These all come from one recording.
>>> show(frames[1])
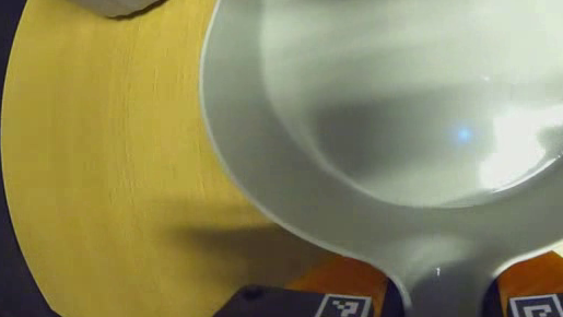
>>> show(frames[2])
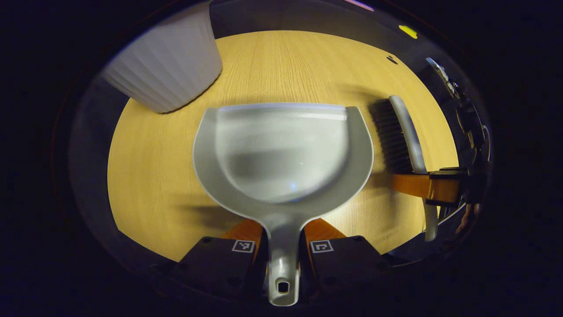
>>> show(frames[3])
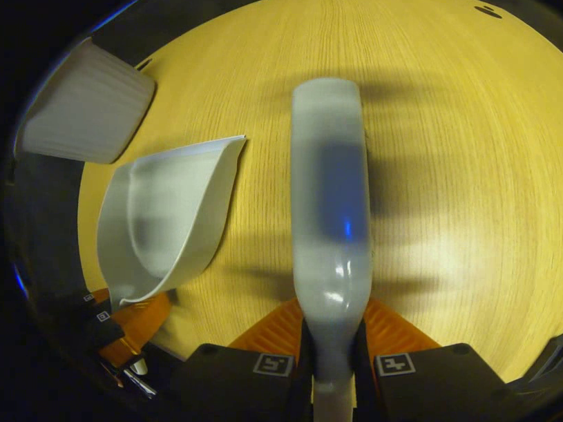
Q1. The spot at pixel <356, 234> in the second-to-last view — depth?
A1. It's 137 mm away.

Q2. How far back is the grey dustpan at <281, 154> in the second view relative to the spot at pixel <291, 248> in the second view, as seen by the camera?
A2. I'd say 48 mm.

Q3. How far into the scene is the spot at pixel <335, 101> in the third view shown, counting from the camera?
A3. Depth: 83 mm.

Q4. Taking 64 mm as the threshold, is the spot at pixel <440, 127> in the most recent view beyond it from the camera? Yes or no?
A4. Yes

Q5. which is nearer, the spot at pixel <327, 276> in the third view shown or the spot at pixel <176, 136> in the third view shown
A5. Should be the spot at pixel <327, 276> in the third view shown.

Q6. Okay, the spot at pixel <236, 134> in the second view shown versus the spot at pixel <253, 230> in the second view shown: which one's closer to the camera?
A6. The spot at pixel <253, 230> in the second view shown is in front.

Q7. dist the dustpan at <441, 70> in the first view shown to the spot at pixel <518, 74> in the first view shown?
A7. Approximately 37 mm.

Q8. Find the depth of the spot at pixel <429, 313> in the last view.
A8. I'd say 112 mm.

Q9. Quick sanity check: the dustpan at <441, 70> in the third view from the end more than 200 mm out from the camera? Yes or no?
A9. No

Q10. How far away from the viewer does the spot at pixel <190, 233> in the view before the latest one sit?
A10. About 131 mm.

